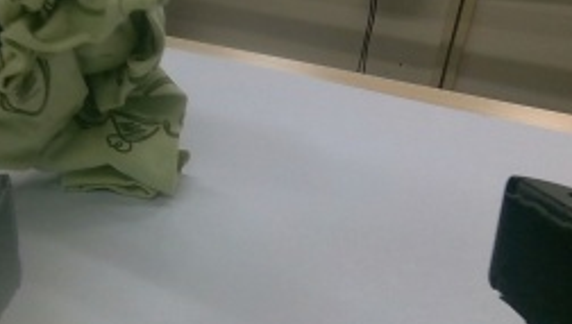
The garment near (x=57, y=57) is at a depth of 8.5 inches.
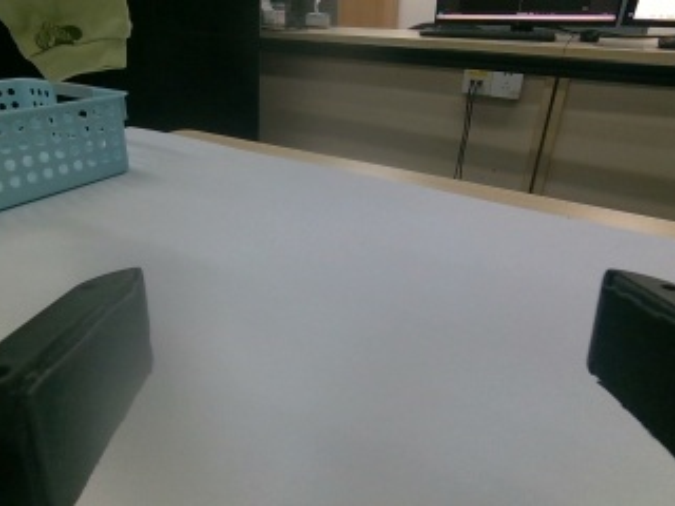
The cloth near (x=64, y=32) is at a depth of 11.7 inches.
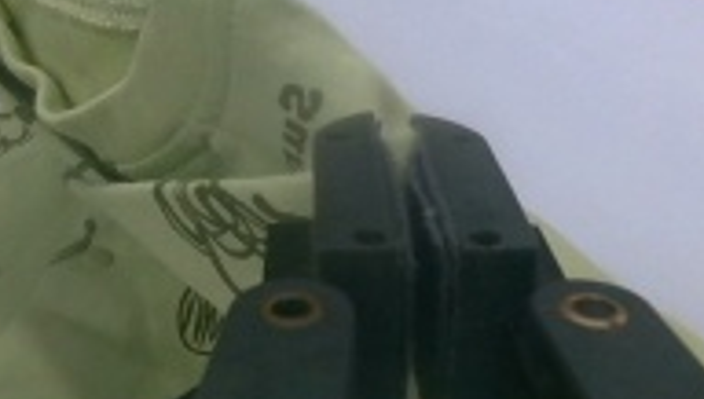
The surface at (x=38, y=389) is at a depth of 8.3 inches.
